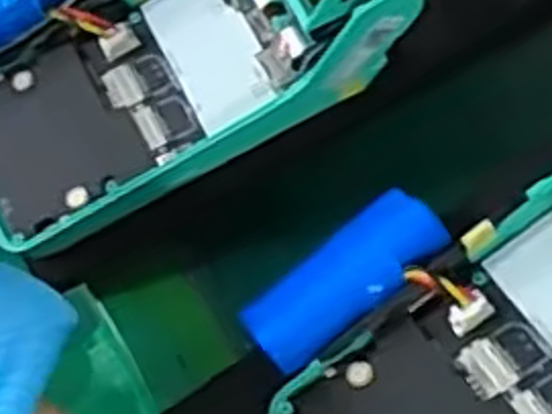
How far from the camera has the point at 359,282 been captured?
0.351 m

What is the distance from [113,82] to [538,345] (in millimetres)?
178

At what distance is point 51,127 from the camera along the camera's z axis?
1.361 feet

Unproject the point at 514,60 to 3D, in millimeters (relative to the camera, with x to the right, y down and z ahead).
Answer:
(107, -66, 508)

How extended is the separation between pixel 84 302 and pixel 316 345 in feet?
0.365

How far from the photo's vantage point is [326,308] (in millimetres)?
351

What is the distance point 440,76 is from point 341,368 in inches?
7.26

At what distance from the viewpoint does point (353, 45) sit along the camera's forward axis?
1.234 ft

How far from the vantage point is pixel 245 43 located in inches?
16.39

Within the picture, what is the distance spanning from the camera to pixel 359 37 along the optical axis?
0.373 meters

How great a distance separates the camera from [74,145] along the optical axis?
1.349 ft

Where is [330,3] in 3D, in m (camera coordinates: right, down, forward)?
(0.018, -0.065, 0.363)

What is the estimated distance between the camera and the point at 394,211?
357 millimetres

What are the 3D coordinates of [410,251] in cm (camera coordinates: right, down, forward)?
(4.1, 1.3, 35.1)

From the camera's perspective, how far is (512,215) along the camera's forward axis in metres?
0.351
